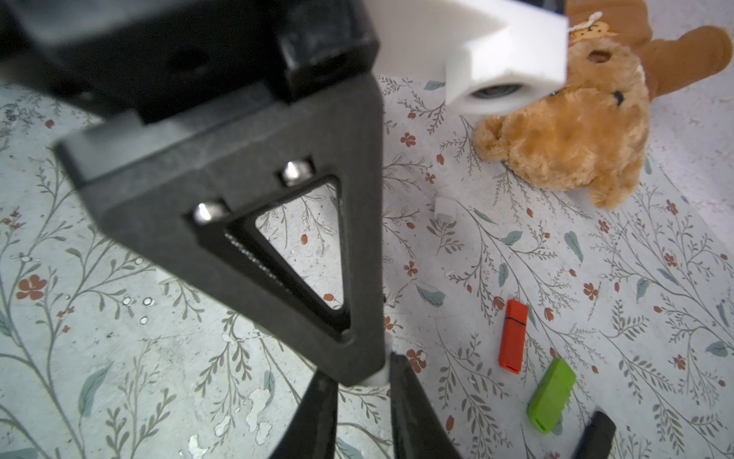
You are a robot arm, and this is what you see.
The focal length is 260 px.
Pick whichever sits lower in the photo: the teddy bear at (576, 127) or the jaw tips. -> the jaw tips
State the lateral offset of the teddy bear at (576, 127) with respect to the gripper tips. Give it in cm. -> 17.8 centimeters to the right
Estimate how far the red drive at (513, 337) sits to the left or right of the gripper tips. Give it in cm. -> 12.8 centimeters to the right
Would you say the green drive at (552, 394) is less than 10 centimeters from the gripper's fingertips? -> no
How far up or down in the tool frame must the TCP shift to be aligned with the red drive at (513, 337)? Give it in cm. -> 9.3 centimeters down
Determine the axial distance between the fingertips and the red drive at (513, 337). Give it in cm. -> 9.7 centimeters
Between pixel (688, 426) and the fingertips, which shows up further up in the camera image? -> the fingertips
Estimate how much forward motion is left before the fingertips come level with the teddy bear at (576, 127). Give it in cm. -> 16.7 centimeters
